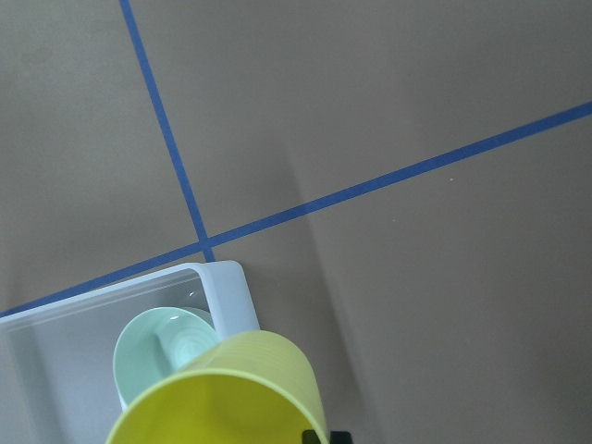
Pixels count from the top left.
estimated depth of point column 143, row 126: 44 cm
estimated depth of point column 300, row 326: 42 cm
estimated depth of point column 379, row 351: 40 cm
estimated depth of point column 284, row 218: 41 cm
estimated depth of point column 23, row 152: 47 cm
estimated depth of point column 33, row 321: 48 cm
